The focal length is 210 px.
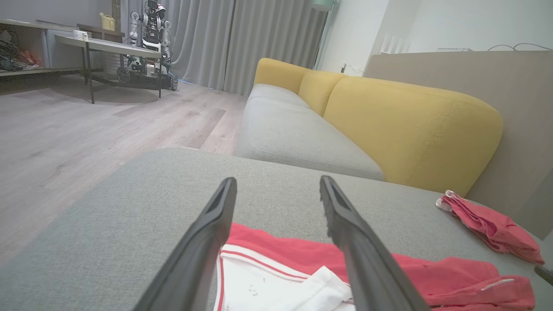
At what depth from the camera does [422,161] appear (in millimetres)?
747

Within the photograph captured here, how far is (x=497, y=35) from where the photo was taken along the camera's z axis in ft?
3.356

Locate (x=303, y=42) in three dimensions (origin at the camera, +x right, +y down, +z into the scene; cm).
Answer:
(47.7, -179.4, 347.8)

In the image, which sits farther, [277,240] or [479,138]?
[479,138]

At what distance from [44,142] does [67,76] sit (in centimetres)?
182.9

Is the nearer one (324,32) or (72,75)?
(72,75)

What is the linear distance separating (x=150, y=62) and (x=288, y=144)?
8.576 feet

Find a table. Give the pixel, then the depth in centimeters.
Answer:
(108, 45), 164.1 centimeters

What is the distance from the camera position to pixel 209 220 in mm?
78

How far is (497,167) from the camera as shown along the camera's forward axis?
71.9 centimetres

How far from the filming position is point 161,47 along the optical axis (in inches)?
100.20

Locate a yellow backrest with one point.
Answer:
(410, 121)

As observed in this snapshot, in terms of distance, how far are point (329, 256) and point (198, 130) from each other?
1.578m

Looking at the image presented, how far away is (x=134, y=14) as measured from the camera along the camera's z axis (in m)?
2.356

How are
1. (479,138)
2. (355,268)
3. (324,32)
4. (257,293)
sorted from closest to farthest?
(355,268)
(257,293)
(479,138)
(324,32)

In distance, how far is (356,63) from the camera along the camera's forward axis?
80.26 inches

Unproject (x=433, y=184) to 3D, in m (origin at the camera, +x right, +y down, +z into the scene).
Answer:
(0.589, 0.129, 0.765)

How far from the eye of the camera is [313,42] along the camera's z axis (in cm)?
348.1

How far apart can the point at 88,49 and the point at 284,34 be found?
2.711m
